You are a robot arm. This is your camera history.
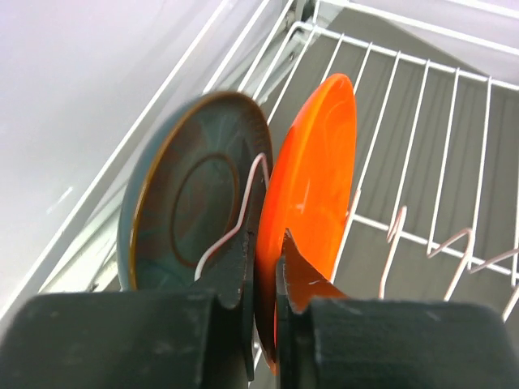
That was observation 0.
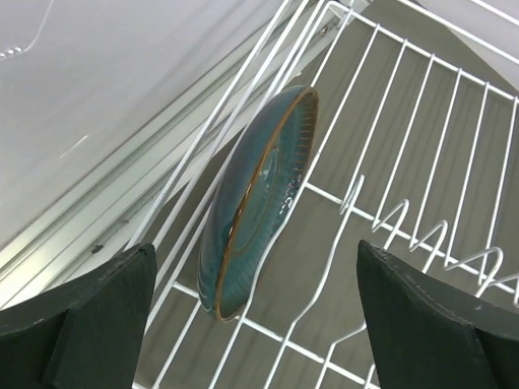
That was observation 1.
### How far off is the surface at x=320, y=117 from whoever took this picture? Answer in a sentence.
The distance between the lens and the surface at x=320, y=117 is 0.34 metres.

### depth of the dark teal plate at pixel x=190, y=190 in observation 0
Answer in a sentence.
The dark teal plate at pixel x=190, y=190 in observation 0 has a depth from the camera of 0.16 metres.

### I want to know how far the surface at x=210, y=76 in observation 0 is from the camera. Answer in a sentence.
In camera coordinates, the surface at x=210, y=76 in observation 0 has a depth of 0.32 metres.

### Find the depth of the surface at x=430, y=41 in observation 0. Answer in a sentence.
The camera sees the surface at x=430, y=41 in observation 0 at a depth of 0.33 metres.

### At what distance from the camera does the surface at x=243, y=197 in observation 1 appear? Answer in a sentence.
The estimated depth of the surface at x=243, y=197 in observation 1 from the camera is 0.16 metres.

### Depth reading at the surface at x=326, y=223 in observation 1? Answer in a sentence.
The picture puts the surface at x=326, y=223 in observation 1 at a depth of 0.30 metres.

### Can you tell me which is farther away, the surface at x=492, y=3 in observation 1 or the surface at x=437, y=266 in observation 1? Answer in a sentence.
Measured from the camera, the farther of the surface at x=492, y=3 in observation 1 and the surface at x=437, y=266 in observation 1 is the surface at x=492, y=3 in observation 1.

